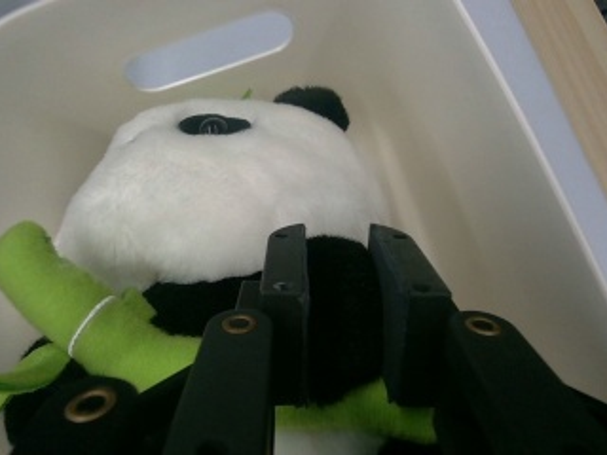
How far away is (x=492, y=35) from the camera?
31.9 centimetres

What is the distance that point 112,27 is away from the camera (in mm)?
169

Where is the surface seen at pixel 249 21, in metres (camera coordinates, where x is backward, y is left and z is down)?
(-0.335, 0.044, -0.168)

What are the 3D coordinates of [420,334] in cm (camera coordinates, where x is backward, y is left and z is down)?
(-7.1, -2.0, 1.8)

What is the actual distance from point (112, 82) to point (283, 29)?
0.594 ft

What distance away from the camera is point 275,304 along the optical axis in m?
0.071

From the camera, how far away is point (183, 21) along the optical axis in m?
0.176

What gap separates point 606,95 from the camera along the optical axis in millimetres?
320

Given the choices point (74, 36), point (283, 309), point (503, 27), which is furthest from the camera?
point (503, 27)

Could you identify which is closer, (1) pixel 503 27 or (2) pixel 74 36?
(2) pixel 74 36

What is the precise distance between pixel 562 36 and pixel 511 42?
0.194ft

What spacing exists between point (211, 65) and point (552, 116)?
10.08 inches

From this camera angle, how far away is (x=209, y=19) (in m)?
0.179

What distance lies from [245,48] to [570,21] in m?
0.269

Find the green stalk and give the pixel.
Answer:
(78, 317)

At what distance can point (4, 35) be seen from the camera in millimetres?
151

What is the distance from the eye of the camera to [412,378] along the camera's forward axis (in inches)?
2.88
